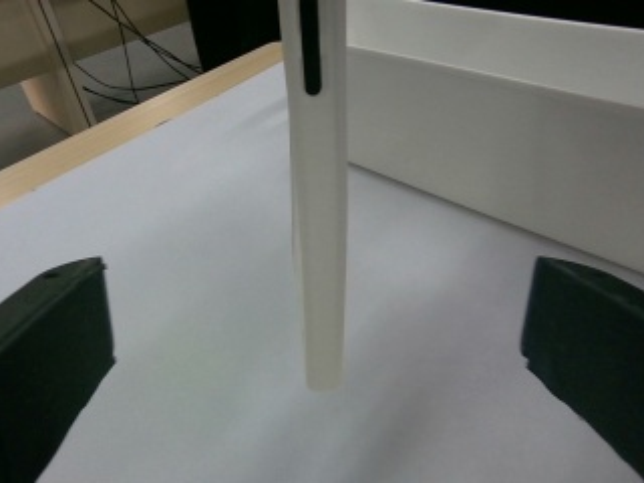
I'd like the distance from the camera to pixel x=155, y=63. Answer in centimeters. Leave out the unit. 212.1
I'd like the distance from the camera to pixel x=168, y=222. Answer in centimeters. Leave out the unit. 30.5
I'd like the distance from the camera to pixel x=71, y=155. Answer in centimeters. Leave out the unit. 40.4
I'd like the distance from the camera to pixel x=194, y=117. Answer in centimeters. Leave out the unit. 41.6
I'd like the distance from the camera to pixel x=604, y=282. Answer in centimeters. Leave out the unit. 8.5
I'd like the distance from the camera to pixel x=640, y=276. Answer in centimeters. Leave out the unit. 26.5
